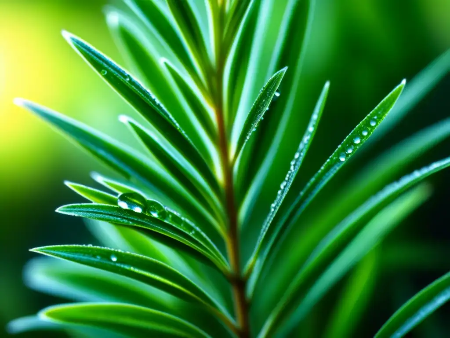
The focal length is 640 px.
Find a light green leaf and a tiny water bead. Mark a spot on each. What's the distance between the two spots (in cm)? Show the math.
Light green leaf: at (286, 185), depth ~ 8.2 cm
Tiny water bead: at (132, 202), depth ~ 8.3 cm
Offset across the image ~ 2.0 cm
Depth offset = 8.3 - 8.2 = 0.1 cm
Total distance = sqrt(offset across the image**2 + depth offset**2) = sqrt(2.0**2 + 0.1**2) = 2.0 cm
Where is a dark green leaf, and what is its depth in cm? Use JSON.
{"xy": [152, 225], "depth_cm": 7.9}
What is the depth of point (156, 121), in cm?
8.6
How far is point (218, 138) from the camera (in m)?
0.09
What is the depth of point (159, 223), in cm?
8.0
